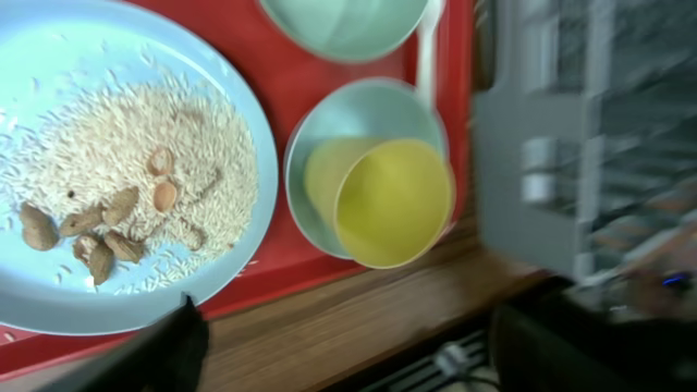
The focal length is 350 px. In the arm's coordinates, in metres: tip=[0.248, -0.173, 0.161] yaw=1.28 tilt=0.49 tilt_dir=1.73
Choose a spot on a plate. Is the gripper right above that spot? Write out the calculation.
Plate: pixel (105, 38)
Spot straight below the gripper: (244, 192)
Offset right in the picture ≈ -0.067 m
Offset up in the picture ≈ 0.090 m
Picture right, in the arm's axes = (cos(yaw), sin(yaw)) = (cos(1.28), sin(1.28)) = (0.287, 0.958)
Picture up, in the arm's axes = (-sin(yaw), cos(yaw)) = (-0.958, 0.287)
Move = offset right × picture right + offset up × picture up = -0.067 × (0.287, 0.958) + 0.090 × (-0.958, 0.287) = (-0.105, -0.038) m
New position = tip + move = (0.248, -0.173) + (-0.105, -0.038) = (0.143, -0.211) m
Length of the move = √((-0.105)² + (-0.038)²) = 0.112 m
Lined up (within 0.02 m)? 0.112 ≥ 0.02, so no
